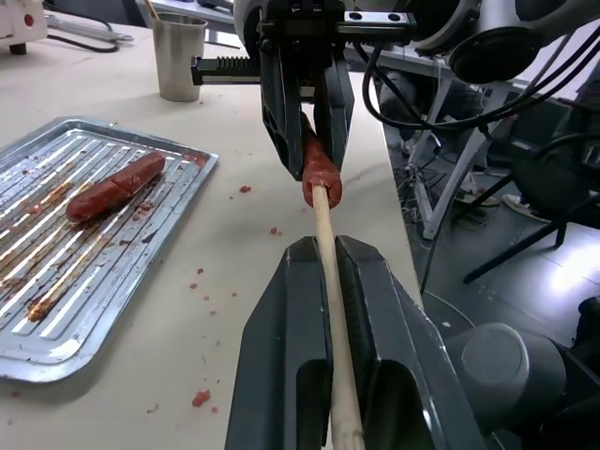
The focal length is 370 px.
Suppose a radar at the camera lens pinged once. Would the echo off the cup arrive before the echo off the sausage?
no

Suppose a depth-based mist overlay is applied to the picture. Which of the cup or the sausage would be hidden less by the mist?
the sausage

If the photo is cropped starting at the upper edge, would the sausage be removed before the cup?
no

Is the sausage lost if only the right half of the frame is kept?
yes

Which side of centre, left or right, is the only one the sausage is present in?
left

